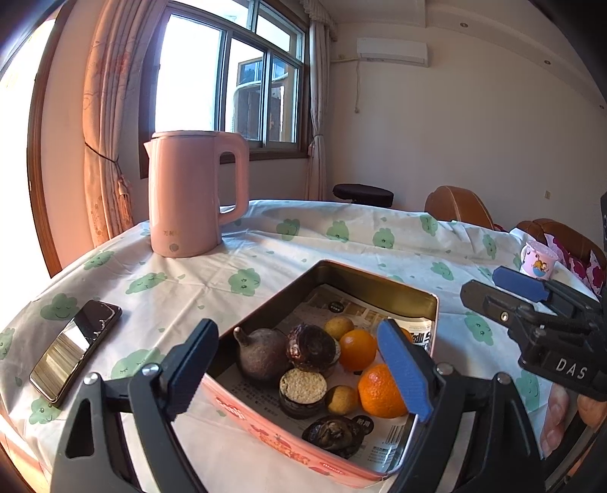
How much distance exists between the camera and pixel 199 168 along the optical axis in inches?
13.05

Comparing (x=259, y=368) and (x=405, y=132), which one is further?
(x=405, y=132)

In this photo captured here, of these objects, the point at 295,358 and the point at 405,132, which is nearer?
the point at 295,358

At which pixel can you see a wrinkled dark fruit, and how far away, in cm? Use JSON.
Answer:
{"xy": [334, 434], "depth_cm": 11.3}

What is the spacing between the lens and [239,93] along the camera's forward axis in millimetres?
1346

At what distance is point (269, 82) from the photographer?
1.496 metres

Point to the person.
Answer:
(556, 421)

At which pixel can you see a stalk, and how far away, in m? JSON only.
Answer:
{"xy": [241, 337], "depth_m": 0.156}

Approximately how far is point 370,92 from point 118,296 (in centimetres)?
276.6

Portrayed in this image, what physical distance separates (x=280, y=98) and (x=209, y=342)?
91.11 inches

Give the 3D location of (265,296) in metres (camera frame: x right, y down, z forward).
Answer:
(-0.039, 0.046, 0.287)

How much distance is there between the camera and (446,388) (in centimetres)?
5.5

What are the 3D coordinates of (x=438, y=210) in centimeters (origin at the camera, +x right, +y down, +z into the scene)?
(111.1, -38.6, 154.7)

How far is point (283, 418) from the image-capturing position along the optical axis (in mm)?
145

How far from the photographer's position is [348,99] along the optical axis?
2108 mm

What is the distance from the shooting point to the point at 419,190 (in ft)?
7.182

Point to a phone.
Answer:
(76, 351)

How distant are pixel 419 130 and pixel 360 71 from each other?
937mm

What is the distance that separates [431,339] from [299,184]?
225.2cm

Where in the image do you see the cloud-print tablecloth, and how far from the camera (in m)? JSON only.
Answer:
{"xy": [243, 281], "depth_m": 0.311}

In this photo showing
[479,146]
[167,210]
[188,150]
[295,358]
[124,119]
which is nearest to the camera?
[295,358]

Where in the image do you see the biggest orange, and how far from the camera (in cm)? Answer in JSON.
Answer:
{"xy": [379, 391], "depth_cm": 13.5}

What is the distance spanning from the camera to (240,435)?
0.127m
